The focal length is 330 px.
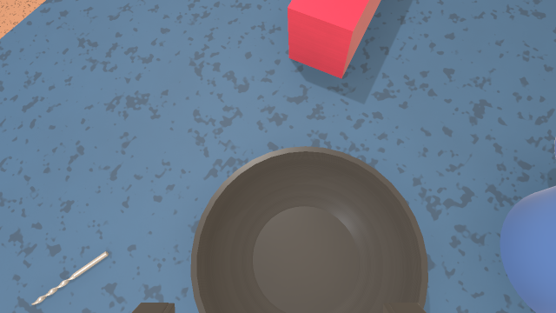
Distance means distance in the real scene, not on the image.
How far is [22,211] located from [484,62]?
1.089 ft

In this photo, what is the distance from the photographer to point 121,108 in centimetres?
24.0

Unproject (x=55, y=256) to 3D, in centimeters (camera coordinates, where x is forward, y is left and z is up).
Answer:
(20.8, 13.9, -6.2)

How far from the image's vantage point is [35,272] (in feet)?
0.674

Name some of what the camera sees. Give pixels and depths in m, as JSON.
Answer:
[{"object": "bowl", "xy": [307, 239], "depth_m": 0.200}]

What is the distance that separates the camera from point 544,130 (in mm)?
218

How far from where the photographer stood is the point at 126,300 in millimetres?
197

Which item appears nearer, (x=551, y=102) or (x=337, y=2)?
(x=337, y=2)

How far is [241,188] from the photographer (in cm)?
19.0

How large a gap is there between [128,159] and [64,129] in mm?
55

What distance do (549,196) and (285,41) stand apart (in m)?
0.190

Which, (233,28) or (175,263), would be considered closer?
(175,263)

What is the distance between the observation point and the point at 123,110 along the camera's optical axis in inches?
9.42

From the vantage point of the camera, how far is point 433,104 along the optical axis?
0.228 metres

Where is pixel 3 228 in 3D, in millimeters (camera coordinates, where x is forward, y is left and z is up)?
(215, 178, -46)

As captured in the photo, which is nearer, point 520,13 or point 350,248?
point 350,248

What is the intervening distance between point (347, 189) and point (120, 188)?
0.482 feet

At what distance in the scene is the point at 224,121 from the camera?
0.232 m
